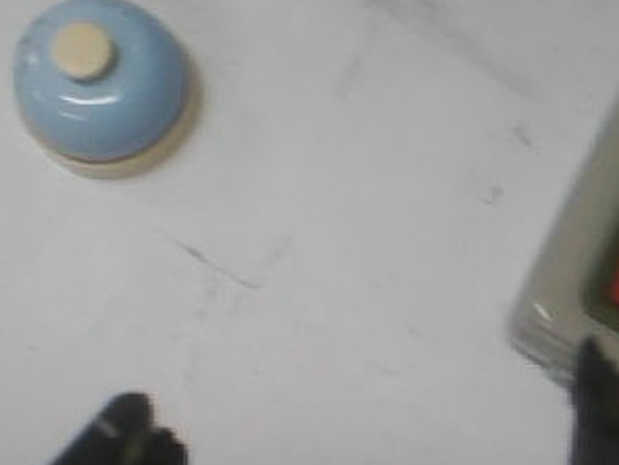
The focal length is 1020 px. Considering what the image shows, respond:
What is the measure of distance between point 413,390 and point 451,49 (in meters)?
0.12

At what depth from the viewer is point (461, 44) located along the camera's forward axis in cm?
37.5

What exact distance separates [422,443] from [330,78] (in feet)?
0.44

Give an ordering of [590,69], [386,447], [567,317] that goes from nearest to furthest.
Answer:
[567,317], [386,447], [590,69]

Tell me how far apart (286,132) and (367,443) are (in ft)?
0.37

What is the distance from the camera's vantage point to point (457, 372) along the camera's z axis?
34.9 centimetres

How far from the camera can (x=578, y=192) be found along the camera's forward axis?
1.035 feet

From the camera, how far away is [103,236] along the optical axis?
36.3 cm

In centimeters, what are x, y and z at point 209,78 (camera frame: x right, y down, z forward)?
(-3.7, -5.7, 37.5)

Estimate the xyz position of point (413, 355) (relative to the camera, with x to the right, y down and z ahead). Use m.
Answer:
(0.036, 0.042, 0.351)

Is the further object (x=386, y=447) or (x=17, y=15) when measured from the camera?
(x=17, y=15)

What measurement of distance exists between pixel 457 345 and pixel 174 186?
0.11 metres

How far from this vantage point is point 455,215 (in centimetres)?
36.1

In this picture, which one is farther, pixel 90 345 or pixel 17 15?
pixel 17 15

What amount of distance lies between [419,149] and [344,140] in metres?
0.03

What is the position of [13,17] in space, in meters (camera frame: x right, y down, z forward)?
(-0.109, -0.080, 0.382)

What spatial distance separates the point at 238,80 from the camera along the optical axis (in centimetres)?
37.5

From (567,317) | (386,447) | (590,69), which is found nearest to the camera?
(567,317)

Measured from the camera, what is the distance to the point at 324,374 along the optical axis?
350 millimetres

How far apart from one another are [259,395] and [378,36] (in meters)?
0.14

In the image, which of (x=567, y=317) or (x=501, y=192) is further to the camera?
(x=501, y=192)

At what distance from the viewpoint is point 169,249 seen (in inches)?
14.23

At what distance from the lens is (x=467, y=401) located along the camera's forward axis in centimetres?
34.7
